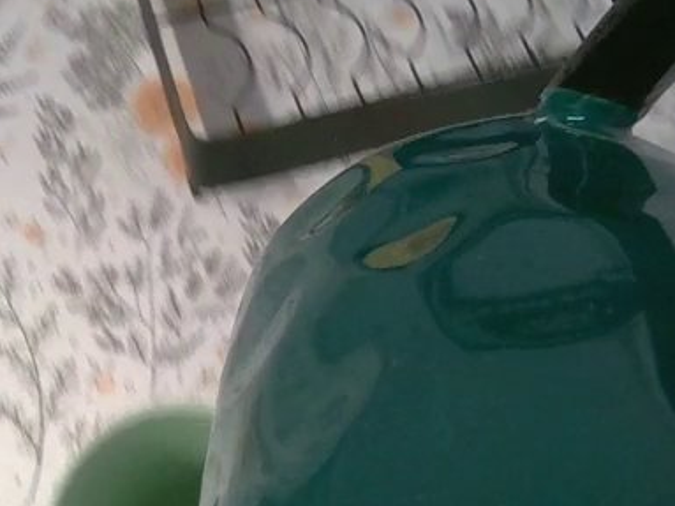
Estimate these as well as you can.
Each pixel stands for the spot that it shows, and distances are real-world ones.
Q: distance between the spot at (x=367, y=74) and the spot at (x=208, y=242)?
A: They're about 150 millimetres apart.
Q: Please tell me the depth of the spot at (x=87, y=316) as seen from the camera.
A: The spot at (x=87, y=316) sits about 390 millimetres away.
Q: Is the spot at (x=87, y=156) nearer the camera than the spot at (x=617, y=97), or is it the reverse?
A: The spot at (x=617, y=97) is closest.
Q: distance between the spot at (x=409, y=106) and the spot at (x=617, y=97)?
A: About 303 millimetres, straight-line.
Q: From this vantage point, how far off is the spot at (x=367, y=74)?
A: It's 481 millimetres away.
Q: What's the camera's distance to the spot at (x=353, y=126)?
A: Approximately 394 millimetres.
